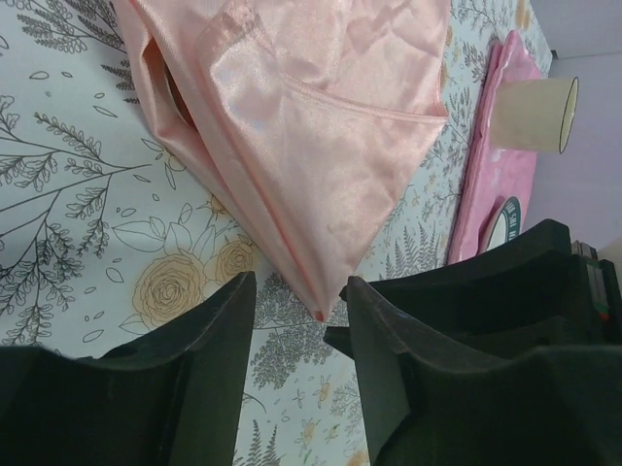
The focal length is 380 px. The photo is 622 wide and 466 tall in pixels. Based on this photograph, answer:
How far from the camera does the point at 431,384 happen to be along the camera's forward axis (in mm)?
54

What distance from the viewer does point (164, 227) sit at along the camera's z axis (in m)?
0.181

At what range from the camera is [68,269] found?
15.3 cm

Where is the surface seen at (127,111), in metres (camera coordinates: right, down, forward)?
(-0.073, -0.052, 0.158)

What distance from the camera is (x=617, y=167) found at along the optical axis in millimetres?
673

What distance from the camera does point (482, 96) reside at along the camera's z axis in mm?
459

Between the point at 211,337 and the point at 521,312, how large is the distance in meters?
0.163

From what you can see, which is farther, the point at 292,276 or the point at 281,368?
the point at 281,368

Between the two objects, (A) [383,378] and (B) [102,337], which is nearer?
(A) [383,378]

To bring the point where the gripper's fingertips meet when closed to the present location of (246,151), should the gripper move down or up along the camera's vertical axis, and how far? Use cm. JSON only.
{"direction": "up", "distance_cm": 5.4}

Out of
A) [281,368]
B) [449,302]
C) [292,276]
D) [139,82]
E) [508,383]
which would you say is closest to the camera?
[508,383]

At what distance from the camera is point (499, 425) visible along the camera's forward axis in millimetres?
42

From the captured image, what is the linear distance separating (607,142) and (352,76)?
2.200 ft

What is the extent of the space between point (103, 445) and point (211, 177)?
15.0 cm

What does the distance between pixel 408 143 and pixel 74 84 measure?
237mm

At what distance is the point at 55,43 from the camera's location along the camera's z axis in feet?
0.440

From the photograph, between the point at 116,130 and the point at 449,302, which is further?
the point at 449,302

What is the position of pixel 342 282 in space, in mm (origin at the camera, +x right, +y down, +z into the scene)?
(29, 34, 284)

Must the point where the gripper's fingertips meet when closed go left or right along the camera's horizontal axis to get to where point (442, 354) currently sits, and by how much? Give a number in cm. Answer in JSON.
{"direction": "right", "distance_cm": 2.8}

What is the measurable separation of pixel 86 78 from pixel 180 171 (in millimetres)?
54

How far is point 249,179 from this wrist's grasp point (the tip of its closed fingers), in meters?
0.056

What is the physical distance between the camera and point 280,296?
256 millimetres

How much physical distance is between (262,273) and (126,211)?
95 millimetres

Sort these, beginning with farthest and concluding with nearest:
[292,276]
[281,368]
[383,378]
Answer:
[281,368] > [292,276] > [383,378]

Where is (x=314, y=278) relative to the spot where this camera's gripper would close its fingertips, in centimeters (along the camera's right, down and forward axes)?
(0.8, 0.8, 8.6)

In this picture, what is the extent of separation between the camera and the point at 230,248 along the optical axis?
214 millimetres

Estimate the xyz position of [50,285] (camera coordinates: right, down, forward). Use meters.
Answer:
(-0.100, 0.019, 0.149)
